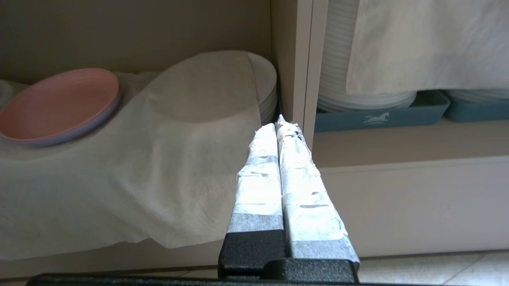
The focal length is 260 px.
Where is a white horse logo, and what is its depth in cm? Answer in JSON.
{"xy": [380, 119], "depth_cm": 44.0}
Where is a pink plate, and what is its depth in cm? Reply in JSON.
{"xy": [66, 104], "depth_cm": 44.9}
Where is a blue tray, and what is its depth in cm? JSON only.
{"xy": [424, 111], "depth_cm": 43.2}
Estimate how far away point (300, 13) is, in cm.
24.5
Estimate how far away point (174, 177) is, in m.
0.394
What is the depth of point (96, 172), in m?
0.371
